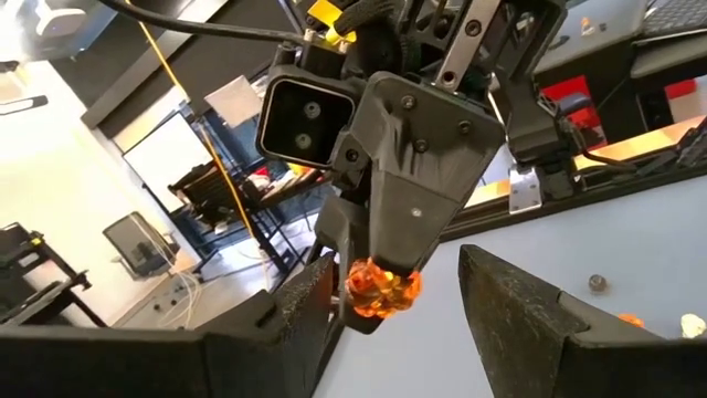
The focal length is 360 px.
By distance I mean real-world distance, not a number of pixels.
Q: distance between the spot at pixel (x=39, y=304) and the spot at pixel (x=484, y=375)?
The actual distance between the spot at pixel (x=39, y=304) and the spot at pixel (x=484, y=375) is close to 3.1 meters.
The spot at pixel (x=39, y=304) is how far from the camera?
The depth of the spot at pixel (x=39, y=304) is 2.4 meters.
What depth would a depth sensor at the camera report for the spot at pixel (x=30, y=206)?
Looking through the camera, the spot at pixel (x=30, y=206) is about 3.4 meters away.
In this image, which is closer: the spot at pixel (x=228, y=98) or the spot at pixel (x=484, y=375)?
Looking at the spot at pixel (x=228, y=98) and the spot at pixel (x=484, y=375), what sits nearer the lens is the spot at pixel (x=484, y=375).
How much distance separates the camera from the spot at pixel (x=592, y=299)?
The picture puts the spot at pixel (x=592, y=299) at a depth of 0.4 meters.
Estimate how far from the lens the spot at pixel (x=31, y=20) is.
The z-distance from the camera to the spot at pixel (x=31, y=20) is 3.0 meters.
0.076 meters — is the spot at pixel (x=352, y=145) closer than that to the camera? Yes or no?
No.
